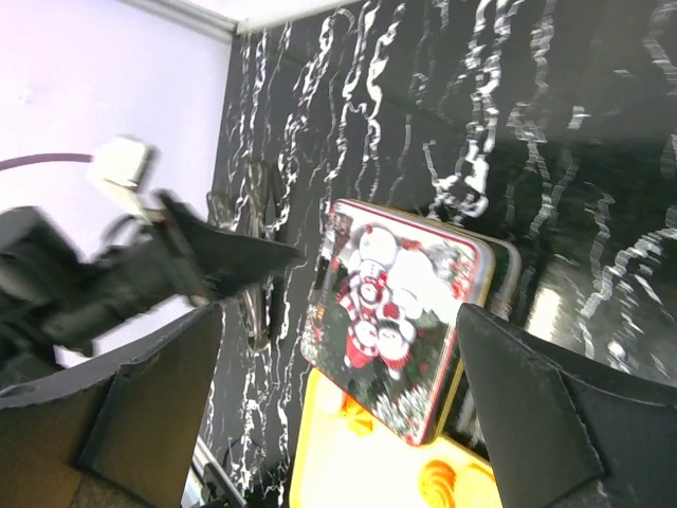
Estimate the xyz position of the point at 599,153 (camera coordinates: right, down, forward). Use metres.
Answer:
(0.177, -0.072, 0.283)

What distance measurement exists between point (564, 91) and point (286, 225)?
14.35 inches

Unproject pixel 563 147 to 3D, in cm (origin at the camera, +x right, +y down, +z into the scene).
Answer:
(16.1, -8.1, 30.1)

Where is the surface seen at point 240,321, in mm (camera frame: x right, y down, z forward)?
(-160, 98, 651)

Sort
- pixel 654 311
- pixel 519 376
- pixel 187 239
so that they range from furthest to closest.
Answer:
1. pixel 187 239
2. pixel 654 311
3. pixel 519 376

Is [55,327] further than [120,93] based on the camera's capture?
No

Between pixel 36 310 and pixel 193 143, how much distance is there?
1.675 feet

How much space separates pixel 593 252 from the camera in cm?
28.4

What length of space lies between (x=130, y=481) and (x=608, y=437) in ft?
0.299

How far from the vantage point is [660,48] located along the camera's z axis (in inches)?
10.20

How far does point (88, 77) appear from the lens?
2.067ft

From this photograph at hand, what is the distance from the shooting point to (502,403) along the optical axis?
108 millimetres

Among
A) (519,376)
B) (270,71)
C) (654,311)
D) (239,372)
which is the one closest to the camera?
(519,376)

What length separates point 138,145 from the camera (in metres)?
0.328

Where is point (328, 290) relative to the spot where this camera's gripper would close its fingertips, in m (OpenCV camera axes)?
(-0.012, 0.011, 0.247)

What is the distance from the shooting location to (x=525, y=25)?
0.324 meters

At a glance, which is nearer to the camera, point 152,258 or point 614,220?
point 614,220

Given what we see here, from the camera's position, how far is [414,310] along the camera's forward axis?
31.9 centimetres

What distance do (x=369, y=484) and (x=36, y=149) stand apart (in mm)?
656

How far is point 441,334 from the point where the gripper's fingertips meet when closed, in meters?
0.172

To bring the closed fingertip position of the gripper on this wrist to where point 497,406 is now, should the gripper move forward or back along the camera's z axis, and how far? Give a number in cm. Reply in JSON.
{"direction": "back", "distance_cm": 3.6}

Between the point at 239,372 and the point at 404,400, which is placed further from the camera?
the point at 239,372

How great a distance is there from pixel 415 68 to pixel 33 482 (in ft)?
1.398

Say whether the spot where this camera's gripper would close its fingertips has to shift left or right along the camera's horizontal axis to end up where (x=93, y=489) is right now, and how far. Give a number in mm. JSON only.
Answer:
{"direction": "left", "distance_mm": 43}

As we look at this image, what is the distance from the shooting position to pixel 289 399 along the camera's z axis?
549 millimetres

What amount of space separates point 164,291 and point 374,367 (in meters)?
0.186

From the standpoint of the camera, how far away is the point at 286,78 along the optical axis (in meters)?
0.575
